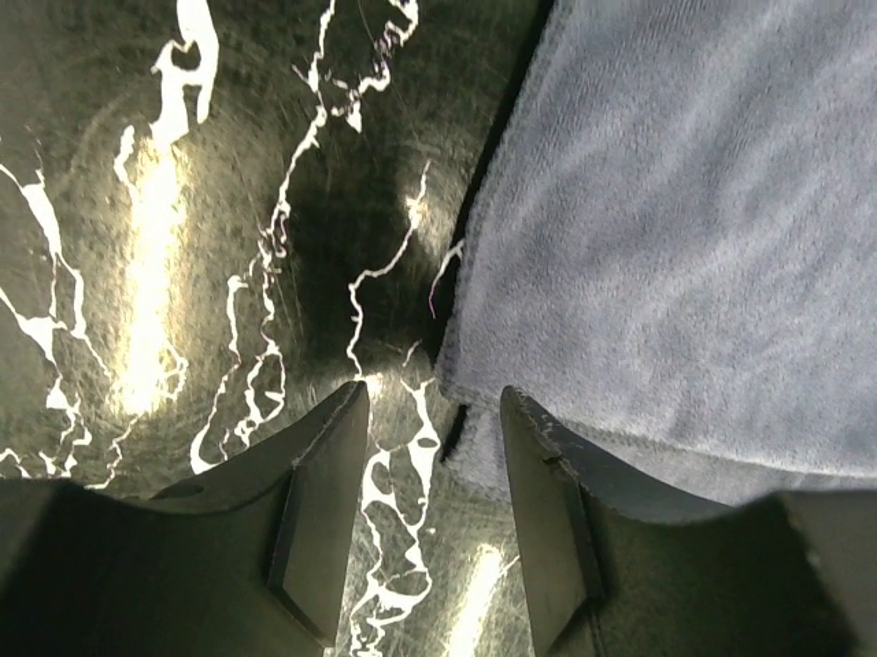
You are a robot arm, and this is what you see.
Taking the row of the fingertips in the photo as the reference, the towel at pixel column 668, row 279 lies above it.
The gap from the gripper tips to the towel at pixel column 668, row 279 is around 9.5 cm.
